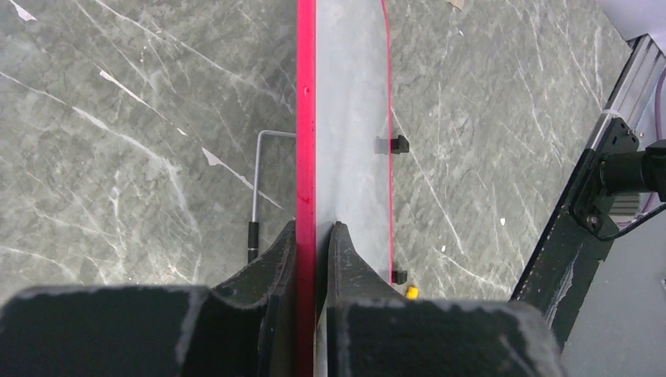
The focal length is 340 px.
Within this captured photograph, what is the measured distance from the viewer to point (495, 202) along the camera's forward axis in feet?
1.52

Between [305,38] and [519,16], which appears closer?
[305,38]

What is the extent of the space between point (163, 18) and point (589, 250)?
65.3 cm

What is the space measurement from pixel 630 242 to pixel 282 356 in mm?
697

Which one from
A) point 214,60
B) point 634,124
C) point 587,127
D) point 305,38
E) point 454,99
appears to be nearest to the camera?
point 305,38

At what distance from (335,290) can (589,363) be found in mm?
633

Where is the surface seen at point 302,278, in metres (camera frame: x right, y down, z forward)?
(-0.010, 0.029, 0.112)

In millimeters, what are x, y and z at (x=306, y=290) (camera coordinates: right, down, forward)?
(-8, 33, 111)

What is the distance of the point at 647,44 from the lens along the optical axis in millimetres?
607

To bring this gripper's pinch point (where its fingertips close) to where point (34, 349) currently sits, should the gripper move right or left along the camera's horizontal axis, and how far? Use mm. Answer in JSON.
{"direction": "left", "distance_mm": 22}

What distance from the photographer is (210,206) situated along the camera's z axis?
13.20 inches

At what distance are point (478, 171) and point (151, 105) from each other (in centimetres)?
39.8

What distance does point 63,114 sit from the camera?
296 millimetres

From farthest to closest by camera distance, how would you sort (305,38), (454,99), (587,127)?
1. (587,127)
2. (454,99)
3. (305,38)

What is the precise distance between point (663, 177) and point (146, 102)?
63.7cm

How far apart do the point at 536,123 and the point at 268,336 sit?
21.74 inches

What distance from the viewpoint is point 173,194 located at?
0.32 metres

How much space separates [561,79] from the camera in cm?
52.5

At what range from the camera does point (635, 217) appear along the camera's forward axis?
0.55 metres

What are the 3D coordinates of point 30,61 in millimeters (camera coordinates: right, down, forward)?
(-260, -111, 289)

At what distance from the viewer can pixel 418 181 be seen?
422 millimetres

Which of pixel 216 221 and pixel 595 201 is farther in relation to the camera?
pixel 595 201

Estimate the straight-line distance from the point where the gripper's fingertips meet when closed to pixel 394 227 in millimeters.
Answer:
271

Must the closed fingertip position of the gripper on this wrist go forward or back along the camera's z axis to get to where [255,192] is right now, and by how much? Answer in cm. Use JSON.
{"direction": "forward", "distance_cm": 20.0}

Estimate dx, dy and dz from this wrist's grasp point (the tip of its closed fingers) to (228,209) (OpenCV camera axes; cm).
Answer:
(-9.8, 0.1, 19.2)

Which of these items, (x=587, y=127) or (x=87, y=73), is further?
(x=587, y=127)

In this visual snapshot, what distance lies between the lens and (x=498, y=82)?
47.8 centimetres
